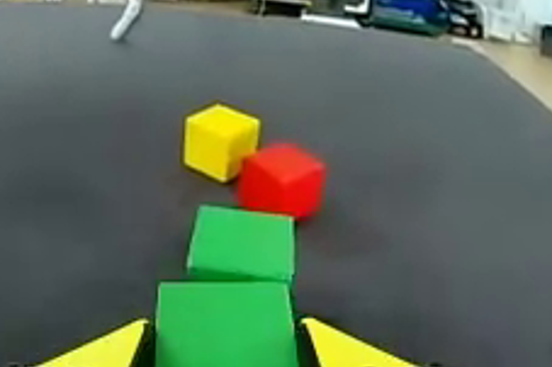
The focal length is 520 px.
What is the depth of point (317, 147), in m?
0.337
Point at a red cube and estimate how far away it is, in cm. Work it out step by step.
Pixel: (280, 176)
Endpoints: (240, 172), (322, 186)
Span in the image = √((322 − 240)² + (186 − 172)²) = 83 px
Actual span ≈ 4.2 cm
Distance = focal length × actual span ÷ span in the image = 520 × 4.2 ÷ 83 = 26.3 cm
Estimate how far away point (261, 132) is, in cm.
34.6
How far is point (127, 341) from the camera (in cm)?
9.7
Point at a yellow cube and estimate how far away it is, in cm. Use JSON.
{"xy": [220, 134], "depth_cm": 27.9}
